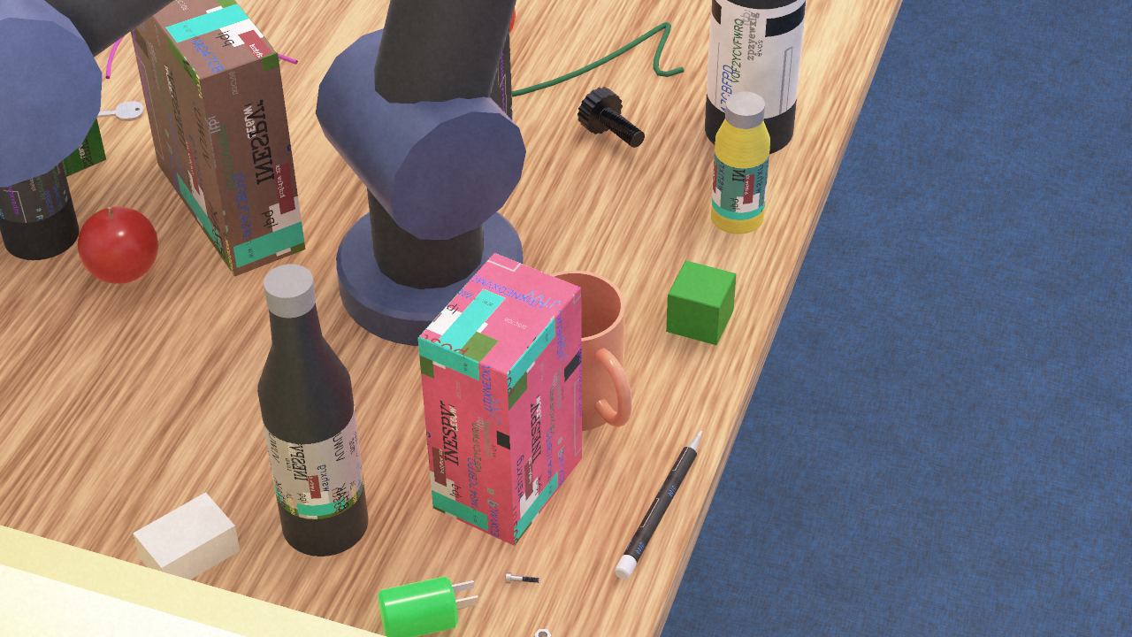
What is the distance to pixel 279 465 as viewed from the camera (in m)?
1.25

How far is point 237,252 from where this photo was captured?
1485 mm

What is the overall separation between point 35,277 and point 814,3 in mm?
742

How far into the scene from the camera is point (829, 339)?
261.8 cm

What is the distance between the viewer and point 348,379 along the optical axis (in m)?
1.22

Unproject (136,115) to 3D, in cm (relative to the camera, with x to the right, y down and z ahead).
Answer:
(-37.0, -17.5, 164.1)

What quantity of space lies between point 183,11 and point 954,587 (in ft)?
4.25

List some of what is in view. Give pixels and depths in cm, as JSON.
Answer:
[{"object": "bolt", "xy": [608, 116], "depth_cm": 160.1}, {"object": "block", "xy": [700, 303], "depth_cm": 141.6}]

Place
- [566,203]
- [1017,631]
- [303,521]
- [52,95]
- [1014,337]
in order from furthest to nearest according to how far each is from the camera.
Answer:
[1014,337] → [1017,631] → [566,203] → [303,521] → [52,95]

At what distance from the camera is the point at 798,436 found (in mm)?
2490

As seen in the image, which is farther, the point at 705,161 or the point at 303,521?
the point at 705,161

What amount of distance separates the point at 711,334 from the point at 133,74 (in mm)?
600

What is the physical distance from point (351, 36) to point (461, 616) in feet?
2.16

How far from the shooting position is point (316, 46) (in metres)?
1.72

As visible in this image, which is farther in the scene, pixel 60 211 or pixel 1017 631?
pixel 1017 631

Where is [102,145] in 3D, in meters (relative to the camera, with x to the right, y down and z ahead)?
(-0.388, -0.145, 1.591)

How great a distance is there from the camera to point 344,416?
1223 mm

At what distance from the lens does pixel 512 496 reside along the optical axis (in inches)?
49.92
